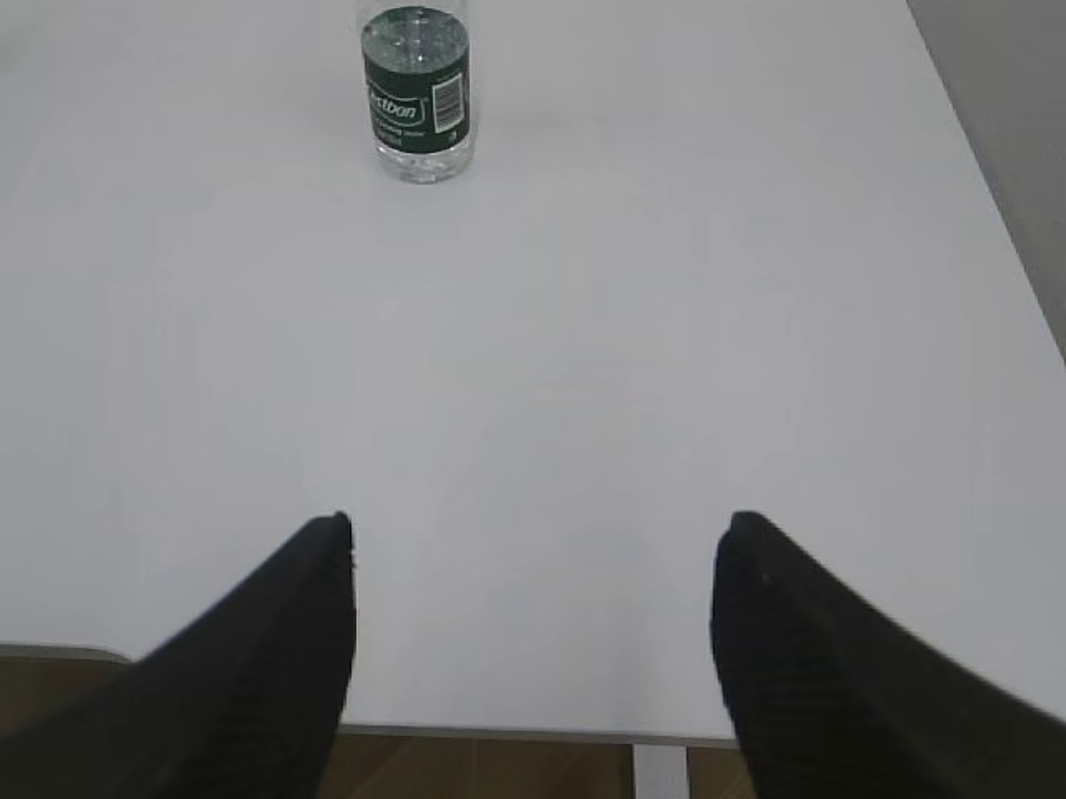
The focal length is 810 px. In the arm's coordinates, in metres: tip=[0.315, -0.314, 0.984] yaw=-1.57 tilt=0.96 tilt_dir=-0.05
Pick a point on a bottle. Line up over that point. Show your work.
Bottle: at (417, 45)
Spot straight below the gripper: (473, 736)
Gap right in the image ≈ -0.039 m
Gap up in the image ≈ 0.318 m
Image right, in the arm's axes = (cos(yaw), sin(yaw)) = (cos(-1.57), sin(-1.57)) = (0.001, -1.000)
Image up, in the arm's axes = (-sin(yaw), cos(yaw)) = (1.000, 0.001)
Move = gap right × image right + gap up × image up = -0.039 × (0.001, -1.000) + 0.318 × (1.000, 0.001) = (0.318, 0.039) m
Target = tip + move = (0.315, -0.314) + (0.318, 0.039) = (0.633, -0.275) m
Length of the move = √(0.318² + 0.039²) = 0.320 m
Lined up before moving (within 0.02 m)? 0.320 ≥ 0.02, so no
